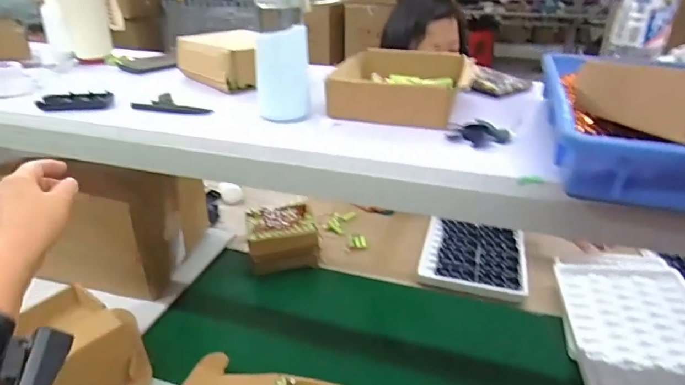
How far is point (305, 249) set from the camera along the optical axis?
1.052 m

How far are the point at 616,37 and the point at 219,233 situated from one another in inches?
38.72

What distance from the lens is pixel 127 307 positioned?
0.931 meters

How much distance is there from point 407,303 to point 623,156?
2.660 feet

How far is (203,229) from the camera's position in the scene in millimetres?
1143

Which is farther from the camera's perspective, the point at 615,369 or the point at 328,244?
the point at 328,244

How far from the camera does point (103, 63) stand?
840 millimetres

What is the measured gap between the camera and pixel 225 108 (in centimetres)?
60.9

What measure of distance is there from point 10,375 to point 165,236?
2.070ft

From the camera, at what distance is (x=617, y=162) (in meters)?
0.356

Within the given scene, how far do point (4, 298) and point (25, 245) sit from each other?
0.148ft

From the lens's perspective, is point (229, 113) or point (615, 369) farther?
point (615, 369)

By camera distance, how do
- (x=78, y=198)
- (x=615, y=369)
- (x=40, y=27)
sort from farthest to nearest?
(x=78, y=198), (x=40, y=27), (x=615, y=369)

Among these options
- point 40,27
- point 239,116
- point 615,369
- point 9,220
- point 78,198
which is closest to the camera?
point 9,220

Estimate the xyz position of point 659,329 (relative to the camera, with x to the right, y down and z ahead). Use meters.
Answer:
(0.610, 0.262, 0.841)

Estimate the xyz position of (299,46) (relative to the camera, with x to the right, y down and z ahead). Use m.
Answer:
(-0.054, -0.183, 0.550)

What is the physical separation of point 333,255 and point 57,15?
779 mm

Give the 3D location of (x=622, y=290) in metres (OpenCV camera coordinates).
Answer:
(0.593, 0.209, 0.927)

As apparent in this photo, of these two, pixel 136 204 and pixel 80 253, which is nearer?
pixel 136 204

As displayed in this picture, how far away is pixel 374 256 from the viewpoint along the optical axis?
113.9cm

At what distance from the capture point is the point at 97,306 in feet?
2.676

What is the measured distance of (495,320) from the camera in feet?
3.185

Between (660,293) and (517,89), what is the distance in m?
0.572
